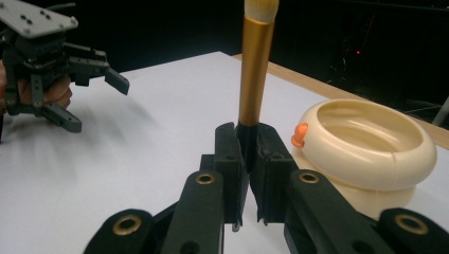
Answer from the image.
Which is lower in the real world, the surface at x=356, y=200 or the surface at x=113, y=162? The surface at x=113, y=162
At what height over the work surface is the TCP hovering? Roughly 5.5 inches
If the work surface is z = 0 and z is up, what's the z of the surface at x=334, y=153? Roughly 3.7 inches
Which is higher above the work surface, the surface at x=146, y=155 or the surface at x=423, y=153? The surface at x=423, y=153
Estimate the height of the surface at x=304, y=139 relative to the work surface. Roughly 3.5 inches
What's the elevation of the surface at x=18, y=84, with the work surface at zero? Roughly 3.8 inches
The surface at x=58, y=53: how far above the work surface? Roughly 4.6 inches
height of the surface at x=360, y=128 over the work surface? Roughly 2.8 inches
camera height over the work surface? Roughly 8.2 inches
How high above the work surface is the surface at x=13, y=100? Roughly 3.5 inches
